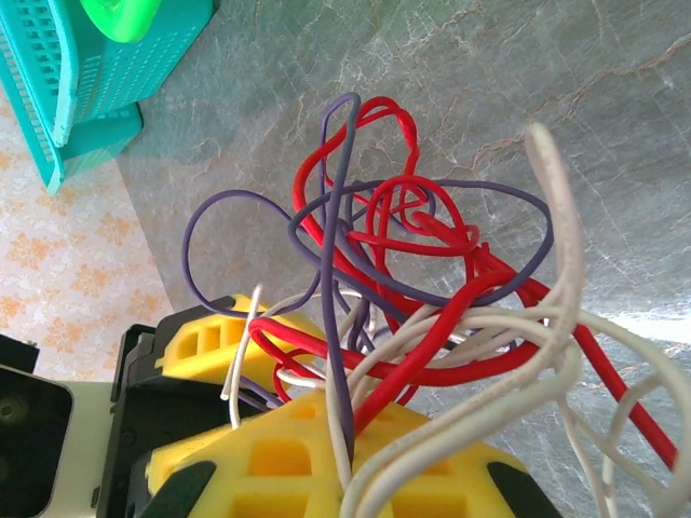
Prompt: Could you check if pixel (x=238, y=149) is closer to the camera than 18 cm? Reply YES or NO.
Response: NO.

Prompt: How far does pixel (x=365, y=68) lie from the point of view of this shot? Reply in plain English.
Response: Roughly 21.4 cm from the viewpoint.

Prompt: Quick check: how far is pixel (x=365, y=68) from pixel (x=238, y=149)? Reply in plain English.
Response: Close to 16.6 cm.

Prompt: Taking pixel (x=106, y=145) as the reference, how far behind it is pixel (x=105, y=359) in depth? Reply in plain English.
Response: About 20.0 cm.

